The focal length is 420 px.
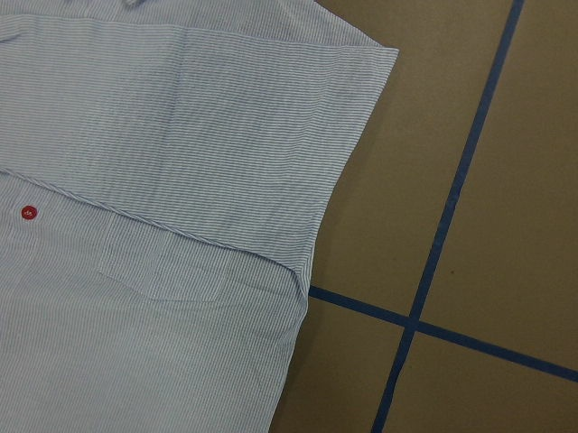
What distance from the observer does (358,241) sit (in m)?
0.386

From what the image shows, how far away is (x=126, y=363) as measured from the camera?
37.8 cm

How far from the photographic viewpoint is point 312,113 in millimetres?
380

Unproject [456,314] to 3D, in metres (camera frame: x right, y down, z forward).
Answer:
(0.154, 0.092, 0.385)

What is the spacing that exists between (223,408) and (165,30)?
348 millimetres

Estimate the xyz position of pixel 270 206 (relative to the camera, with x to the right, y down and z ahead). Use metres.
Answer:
(-0.018, -0.008, 0.377)

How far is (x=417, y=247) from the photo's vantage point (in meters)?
0.386

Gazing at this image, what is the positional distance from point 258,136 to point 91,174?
0.155 meters

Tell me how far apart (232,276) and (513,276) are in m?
0.259

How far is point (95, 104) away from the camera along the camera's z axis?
38.0 centimetres

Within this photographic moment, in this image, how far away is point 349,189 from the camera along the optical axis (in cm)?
38.7

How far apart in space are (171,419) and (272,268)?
164 mm

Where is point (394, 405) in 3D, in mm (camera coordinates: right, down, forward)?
(95, 175, 383)

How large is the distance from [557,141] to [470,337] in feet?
0.661

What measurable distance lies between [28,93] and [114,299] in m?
0.203

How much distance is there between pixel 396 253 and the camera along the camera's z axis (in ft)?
1.266

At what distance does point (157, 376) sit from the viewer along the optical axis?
0.378 meters

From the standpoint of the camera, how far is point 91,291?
370 mm
